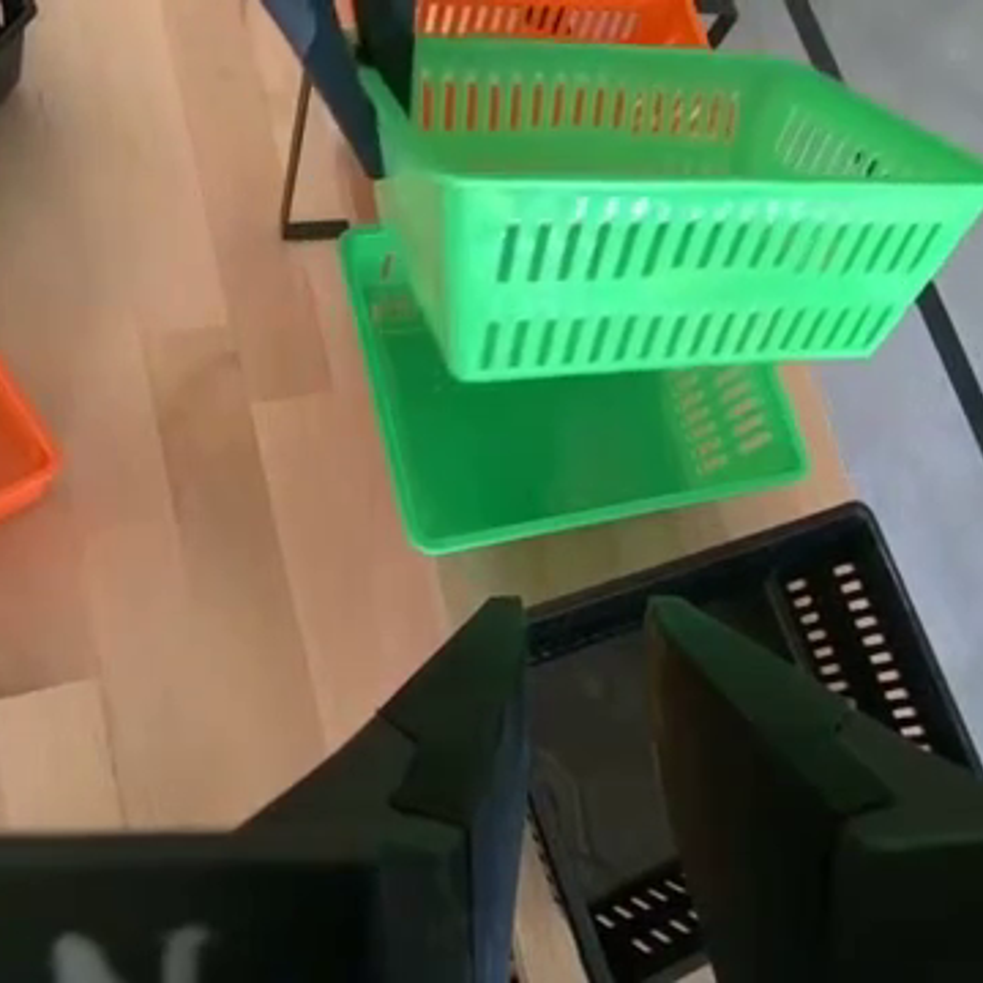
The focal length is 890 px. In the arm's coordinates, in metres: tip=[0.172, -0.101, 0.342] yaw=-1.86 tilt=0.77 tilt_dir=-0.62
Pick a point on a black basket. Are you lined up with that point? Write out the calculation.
Black basket: at (599, 746)
Spot straight below the gripper: (313, 775)
Gap right in the picture ~ 0.088 m
Gap up in the picture ~ 0.004 m
Picture right, in the arm's axes = (cos(yaw), sin(yaw)) = (cos(-1.86), sin(-1.86)) = (-0.285, -0.958)
Picture up, in the arm's axes = (-sin(yaw), cos(yaw)) = (0.958, -0.285)
Move = gap right * picture right + gap up * picture up = 0.088 * (-0.285, -0.958) + 0.004 * (0.958, -0.285) = (-0.021, -0.085) m
Target = tip + move = (0.172, -0.101) + (-0.021, -0.085) = (0.151, -0.186) m
Distance to move = sqrt((-0.021)**2 + (-0.085)**2) = 0.088 m
Lined up (within 0.02 m)? 0.088 >= 0.02, so no
